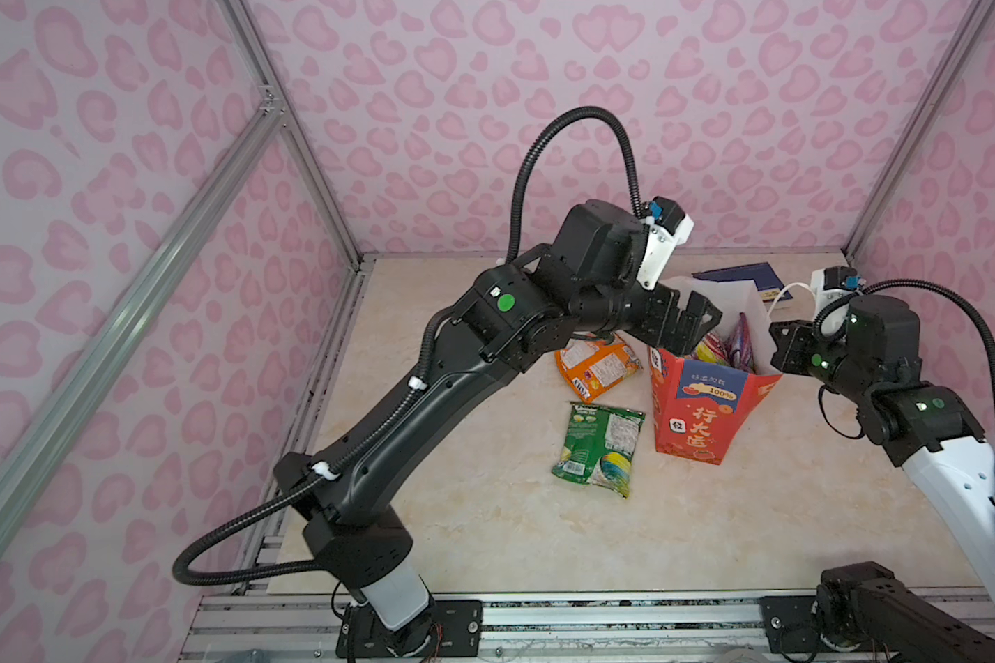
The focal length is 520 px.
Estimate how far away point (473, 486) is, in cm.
88.5
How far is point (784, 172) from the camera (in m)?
1.10
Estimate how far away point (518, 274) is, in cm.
44.5
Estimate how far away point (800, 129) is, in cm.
103.0
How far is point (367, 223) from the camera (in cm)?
119.0
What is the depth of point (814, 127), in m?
1.03
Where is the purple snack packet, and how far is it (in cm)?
(740, 351), 84.3 cm
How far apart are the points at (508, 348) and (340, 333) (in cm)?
83.0
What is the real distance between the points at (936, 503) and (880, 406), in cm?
9.6
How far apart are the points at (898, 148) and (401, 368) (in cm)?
108.8
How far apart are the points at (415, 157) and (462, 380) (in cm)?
77.3
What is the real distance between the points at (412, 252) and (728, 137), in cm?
75.6
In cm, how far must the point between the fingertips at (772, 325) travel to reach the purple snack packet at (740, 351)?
9.3
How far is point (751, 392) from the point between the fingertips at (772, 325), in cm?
10.4
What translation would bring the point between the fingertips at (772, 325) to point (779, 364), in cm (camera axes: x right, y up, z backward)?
-2.7, -4.4, 9.8
